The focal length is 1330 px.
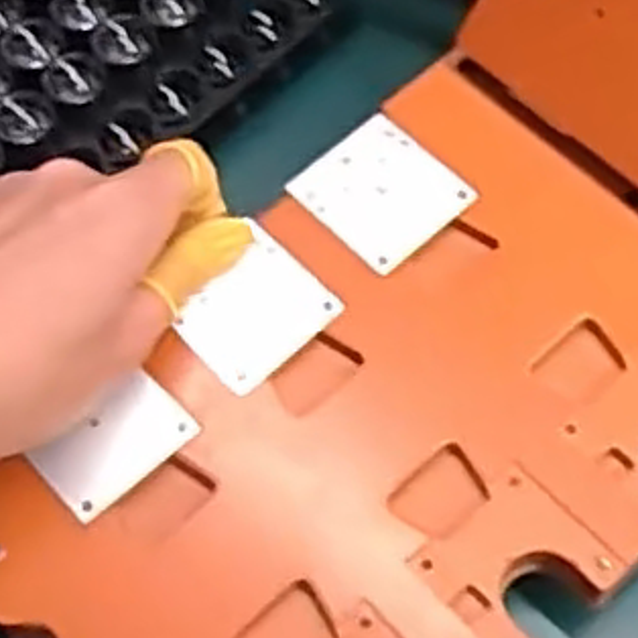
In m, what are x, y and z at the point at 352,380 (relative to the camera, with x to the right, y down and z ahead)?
(0.010, 0.019, 0.409)

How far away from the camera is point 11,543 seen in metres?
0.390

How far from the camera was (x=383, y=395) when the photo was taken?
0.406 meters

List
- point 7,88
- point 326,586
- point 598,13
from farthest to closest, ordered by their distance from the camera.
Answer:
point 7,88 > point 598,13 > point 326,586

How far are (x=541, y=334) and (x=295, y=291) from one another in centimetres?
7.8

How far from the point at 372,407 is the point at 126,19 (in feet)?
0.588

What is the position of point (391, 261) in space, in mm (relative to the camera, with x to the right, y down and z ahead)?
(23, -19, 428)

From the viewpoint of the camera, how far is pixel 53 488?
39.3 cm

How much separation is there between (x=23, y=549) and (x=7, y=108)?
0.518ft

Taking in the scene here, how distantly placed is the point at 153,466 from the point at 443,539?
0.088 m

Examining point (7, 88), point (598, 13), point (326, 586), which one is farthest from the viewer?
point (7, 88)

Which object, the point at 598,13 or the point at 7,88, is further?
the point at 7,88

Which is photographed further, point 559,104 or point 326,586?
point 559,104

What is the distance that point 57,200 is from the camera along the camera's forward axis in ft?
1.257

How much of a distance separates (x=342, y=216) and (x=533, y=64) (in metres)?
0.081

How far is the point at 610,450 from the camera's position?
0.394m

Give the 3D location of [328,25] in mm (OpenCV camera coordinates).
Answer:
(3, -111, 501)

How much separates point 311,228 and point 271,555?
0.360ft

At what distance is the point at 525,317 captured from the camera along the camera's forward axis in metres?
0.417

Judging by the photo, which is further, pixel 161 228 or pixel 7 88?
pixel 7 88

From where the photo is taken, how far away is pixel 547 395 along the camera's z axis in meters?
0.404

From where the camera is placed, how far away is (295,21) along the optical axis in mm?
495

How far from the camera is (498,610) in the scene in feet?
1.231
